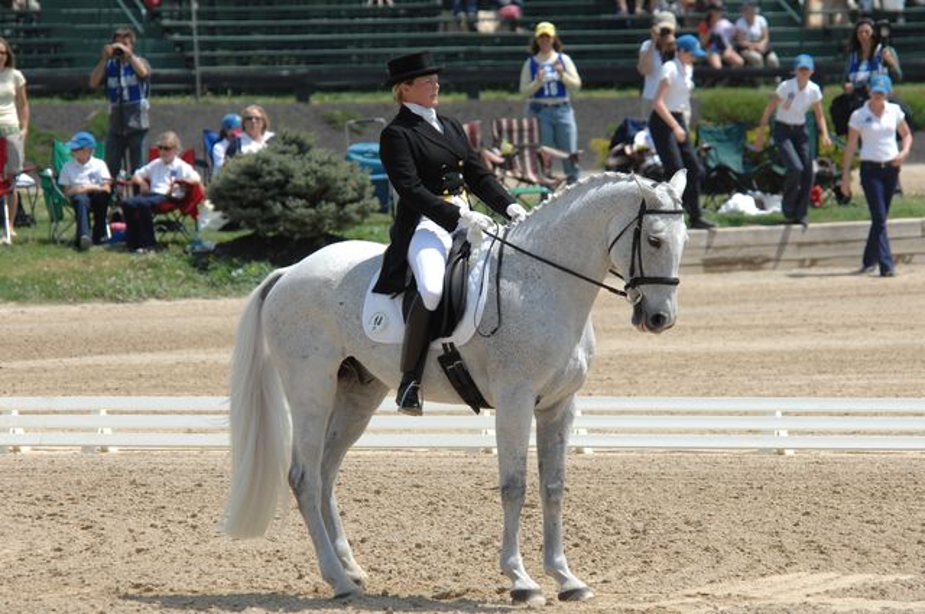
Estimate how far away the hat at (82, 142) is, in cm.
7760.0
